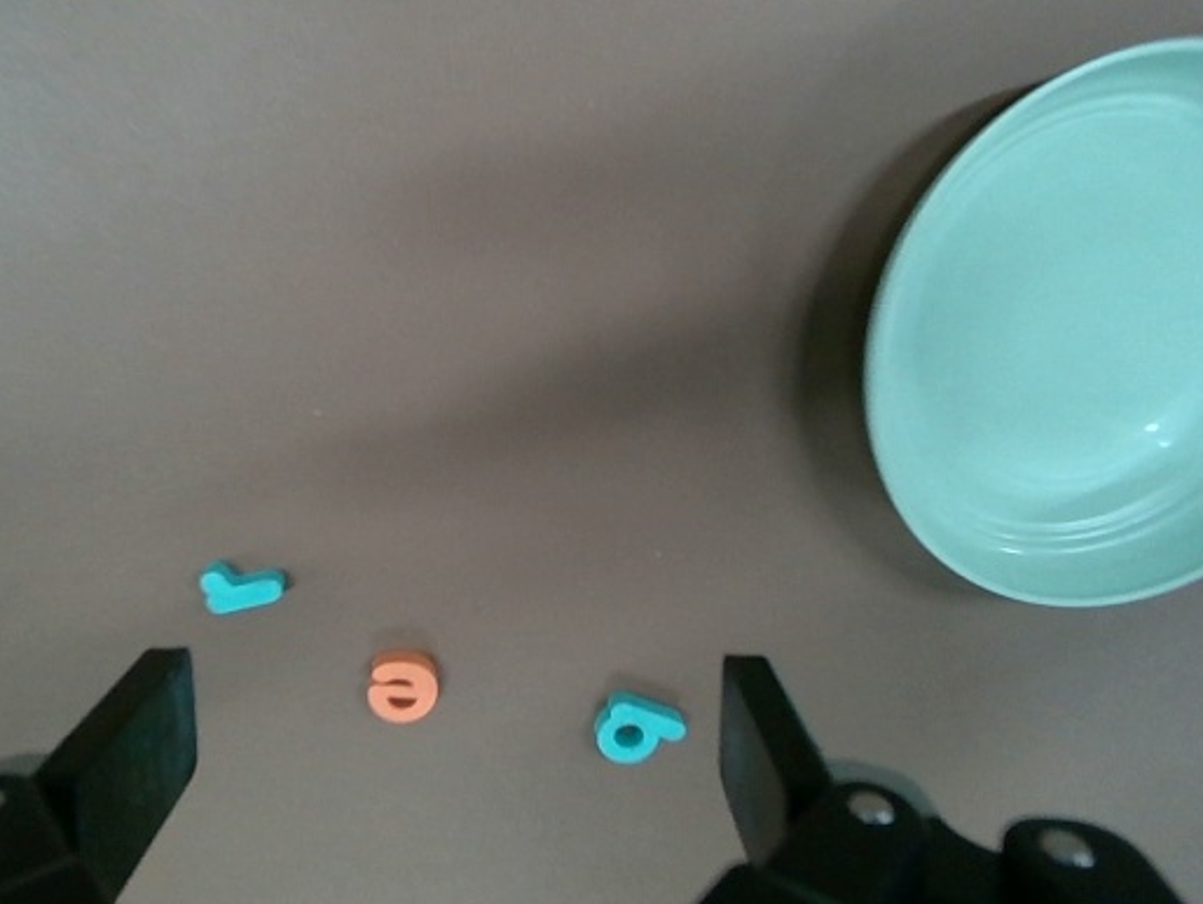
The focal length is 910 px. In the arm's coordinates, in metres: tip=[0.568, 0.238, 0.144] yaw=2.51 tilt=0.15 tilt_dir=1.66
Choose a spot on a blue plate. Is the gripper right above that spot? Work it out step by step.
Blue plate: at (1068, 371)
Spot straight below the gripper: (444, 421)
Gap right in the image ~ 0.227 m
Gap up in the image ~ 0.010 m
Image right, in the arm's axes = (cos(yaw), sin(yaw)) = (cos(2.51), sin(2.51)) = (-0.807, 0.590)
Image up, in the arm's axes = (-sin(yaw), cos(yaw)) = (-0.590, -0.807)
Move = gap right * image right + gap up * image up = 0.227 * (-0.807, 0.590) + 0.010 * (-0.590, -0.807) = (-0.189, 0.126) m
Target = tip + move = (0.568, 0.238) + (-0.189, 0.126) = (0.379, 0.364) m
Distance to move = sqrt((-0.189)**2 + 0.126**2) = 0.227 m
Lined up (within 0.02 m)? 0.227 >= 0.02, so no
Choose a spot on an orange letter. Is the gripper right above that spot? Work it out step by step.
Orange letter: at (403, 692)
Spot straight below the gripper: (444, 421)
Gap right in the image ~ -0.018 m
Gap up in the image ~ -0.100 m
Image right, in the arm's axes = (cos(yaw), sin(yaw)) = (cos(2.51), sin(2.51)) = (-0.807, 0.590)
Image up, in the arm's axes = (-sin(yaw), cos(yaw)) = (-0.590, -0.807)
Move = gap right * image right + gap up * image up = -0.018 * (-0.807, 0.590) + (-0.100) * (-0.590, -0.807) = (0.074, 0.070) m
Target = tip + move = (0.568, 0.238) + (0.074, 0.070) = (0.642, 0.308) m
Distance to move = sqrt(0.074**2 + 0.070**2) = 0.102 m
Lined up (within 0.02 m)? 0.102 >= 0.02, so no
